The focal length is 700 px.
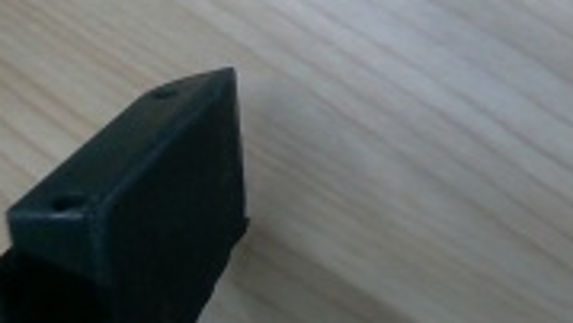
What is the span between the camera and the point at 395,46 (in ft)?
0.377

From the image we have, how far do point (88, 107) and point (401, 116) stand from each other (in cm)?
5.2

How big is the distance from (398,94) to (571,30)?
0.031 metres

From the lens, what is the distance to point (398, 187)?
0.106m

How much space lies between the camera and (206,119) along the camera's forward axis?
0.275 ft

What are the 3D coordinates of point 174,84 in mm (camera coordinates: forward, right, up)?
(90, -13, 10)

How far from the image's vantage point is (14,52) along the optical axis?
0.433 ft

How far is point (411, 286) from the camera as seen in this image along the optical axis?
3.97 inches

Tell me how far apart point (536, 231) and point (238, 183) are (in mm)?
43

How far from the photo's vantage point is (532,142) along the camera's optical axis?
0.103 metres

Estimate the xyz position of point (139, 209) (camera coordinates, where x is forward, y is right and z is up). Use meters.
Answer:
(0.071, -0.013, -0.004)

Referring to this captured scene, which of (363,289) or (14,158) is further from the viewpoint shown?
(14,158)

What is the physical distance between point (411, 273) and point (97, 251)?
50 mm

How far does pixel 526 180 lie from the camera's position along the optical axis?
10.2 cm

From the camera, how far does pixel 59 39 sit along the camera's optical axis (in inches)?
5.16

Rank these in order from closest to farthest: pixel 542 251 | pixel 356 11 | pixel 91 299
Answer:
pixel 91 299, pixel 542 251, pixel 356 11

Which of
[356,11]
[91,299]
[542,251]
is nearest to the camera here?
[91,299]

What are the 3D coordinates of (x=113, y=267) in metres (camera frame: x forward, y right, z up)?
(0.068, -0.015, -0.009)

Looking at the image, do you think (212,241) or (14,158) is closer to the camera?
(212,241)

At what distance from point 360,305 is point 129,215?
0.143 feet

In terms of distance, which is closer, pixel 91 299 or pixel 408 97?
pixel 91 299

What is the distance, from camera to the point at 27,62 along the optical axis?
0.131 metres

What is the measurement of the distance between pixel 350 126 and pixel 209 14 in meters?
0.034
